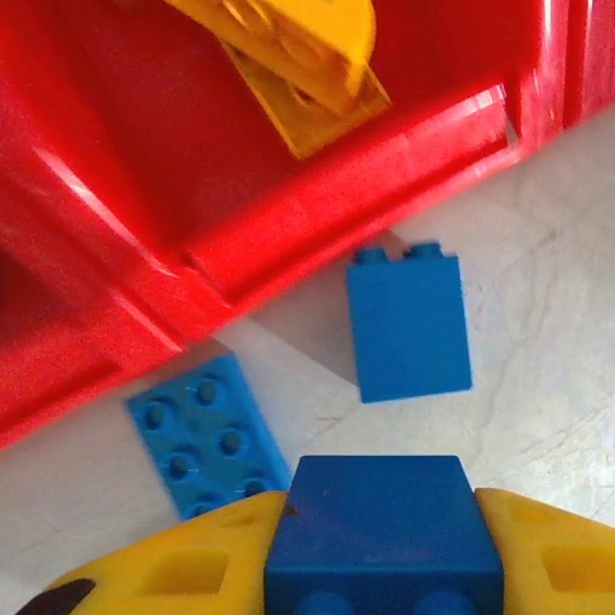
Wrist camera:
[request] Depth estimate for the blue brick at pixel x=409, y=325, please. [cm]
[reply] Approx. 14.4 cm
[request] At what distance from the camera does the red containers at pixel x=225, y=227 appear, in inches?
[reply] Approx. 4.9 in
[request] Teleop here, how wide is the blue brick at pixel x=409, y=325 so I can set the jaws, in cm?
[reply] Approx. 3.2 cm
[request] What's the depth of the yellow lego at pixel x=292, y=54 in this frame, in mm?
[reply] Approx. 134 mm
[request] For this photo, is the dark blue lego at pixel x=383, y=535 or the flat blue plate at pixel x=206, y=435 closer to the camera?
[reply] The dark blue lego
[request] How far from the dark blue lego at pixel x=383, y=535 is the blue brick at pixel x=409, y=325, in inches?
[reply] Approx. 3.0 in
